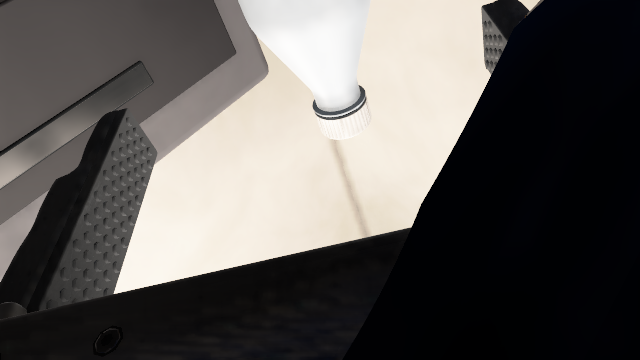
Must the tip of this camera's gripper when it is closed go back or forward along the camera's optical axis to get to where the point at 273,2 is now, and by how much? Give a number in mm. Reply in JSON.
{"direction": "forward", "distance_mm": 73}

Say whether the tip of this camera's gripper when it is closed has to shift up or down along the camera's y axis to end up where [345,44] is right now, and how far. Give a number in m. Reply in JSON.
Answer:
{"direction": "up", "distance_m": 0.040}

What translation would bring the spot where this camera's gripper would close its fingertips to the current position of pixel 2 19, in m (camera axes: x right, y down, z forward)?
(-0.179, -0.063, 0.127)

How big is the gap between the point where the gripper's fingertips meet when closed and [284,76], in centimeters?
165.7

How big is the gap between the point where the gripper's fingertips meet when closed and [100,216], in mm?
70

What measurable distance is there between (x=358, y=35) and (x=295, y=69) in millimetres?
39

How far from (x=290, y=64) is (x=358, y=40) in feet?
0.127

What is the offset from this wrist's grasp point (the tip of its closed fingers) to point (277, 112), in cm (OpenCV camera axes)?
(-15.3, -22.2, 164.3)

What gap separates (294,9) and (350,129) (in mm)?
90

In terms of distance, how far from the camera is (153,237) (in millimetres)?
1569

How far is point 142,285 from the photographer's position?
159.4cm

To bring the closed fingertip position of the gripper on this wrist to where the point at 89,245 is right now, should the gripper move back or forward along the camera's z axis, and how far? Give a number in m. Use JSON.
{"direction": "back", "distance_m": 0.033}

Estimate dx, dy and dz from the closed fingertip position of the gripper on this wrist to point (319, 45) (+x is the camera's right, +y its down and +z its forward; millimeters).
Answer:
(5, -38, 90)

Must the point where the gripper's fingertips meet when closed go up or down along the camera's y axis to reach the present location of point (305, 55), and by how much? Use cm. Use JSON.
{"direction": "up", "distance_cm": 3.5}

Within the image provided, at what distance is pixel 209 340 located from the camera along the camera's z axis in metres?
0.065

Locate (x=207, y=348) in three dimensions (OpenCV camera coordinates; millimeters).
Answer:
(-15, 23, 65)

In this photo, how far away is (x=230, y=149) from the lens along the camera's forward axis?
168.8cm

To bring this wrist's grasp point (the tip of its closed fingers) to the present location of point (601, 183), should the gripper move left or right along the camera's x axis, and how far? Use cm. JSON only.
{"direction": "right", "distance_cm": 2.6}

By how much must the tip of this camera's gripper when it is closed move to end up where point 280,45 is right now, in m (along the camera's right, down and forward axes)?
(-0.015, -0.039, 0.094)

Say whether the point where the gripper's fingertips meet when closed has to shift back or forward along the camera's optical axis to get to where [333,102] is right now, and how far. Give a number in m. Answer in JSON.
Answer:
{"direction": "forward", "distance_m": 0.132}
